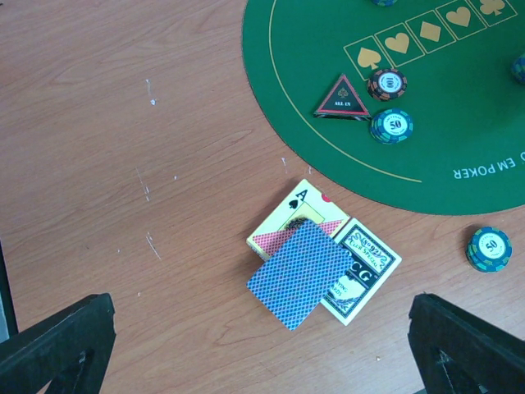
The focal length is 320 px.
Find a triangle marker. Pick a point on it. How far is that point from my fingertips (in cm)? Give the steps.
Where the fingertips would meet: at (261, 314), depth ≈ 9.5 cm
Triangle marker: at (341, 103), depth ≈ 37.9 cm
Forward = object depth - fingertip depth = 37.9 - 9.5 = 28.4 cm
Right of the fingertips ≈ 9.7 cm
Down from the fingertips ≈ -14.7 cm
Distance = √(forward² + right² + down²) = √(28.4² + 9.7² + (-14.7)²) = 33.4 cm
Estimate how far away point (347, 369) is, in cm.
31.9
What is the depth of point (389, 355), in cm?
32.0
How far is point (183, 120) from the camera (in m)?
0.395
